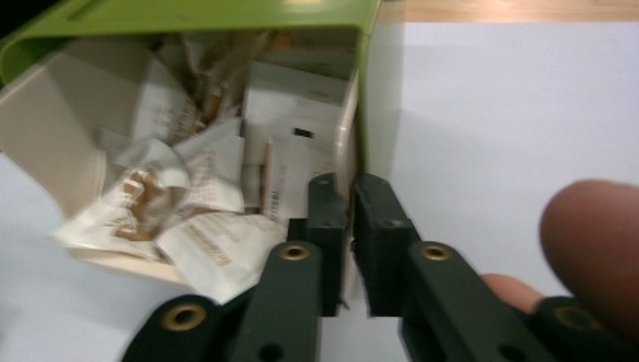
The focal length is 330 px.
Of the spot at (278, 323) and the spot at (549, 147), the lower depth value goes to the spot at (278, 323).
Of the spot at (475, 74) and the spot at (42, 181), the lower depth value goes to the spot at (42, 181).
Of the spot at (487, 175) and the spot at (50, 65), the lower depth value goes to the spot at (50, 65).
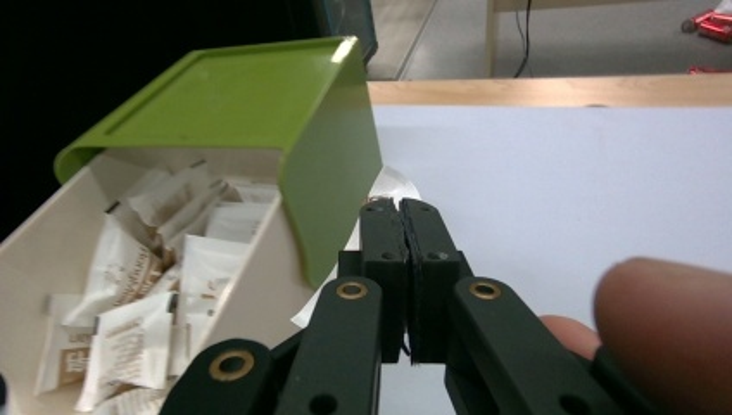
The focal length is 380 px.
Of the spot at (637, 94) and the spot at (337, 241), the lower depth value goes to the spot at (337, 241).
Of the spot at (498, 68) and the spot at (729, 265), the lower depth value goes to the spot at (729, 265).
